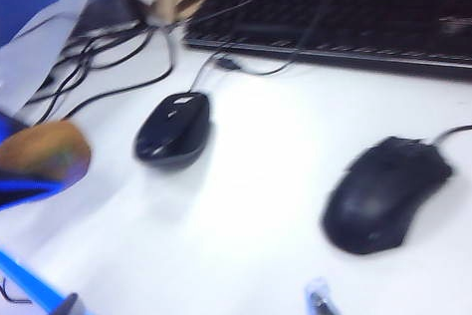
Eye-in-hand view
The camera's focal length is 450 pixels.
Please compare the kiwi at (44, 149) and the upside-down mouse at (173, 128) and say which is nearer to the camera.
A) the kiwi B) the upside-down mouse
A) the kiwi
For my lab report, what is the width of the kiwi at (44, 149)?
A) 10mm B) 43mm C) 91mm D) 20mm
B) 43mm
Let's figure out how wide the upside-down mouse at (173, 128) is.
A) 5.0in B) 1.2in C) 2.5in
C) 2.5in
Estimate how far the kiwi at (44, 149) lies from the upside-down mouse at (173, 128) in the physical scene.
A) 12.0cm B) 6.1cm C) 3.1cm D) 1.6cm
A) 12.0cm
